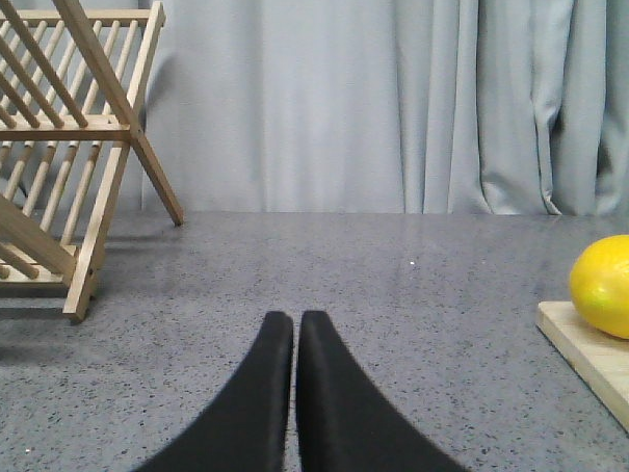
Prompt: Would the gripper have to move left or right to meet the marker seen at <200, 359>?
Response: Not visible.

Prompt: Find the lemon. Give the pixel, then the depth in metres.
Response: <606, 286>, 0.313 m

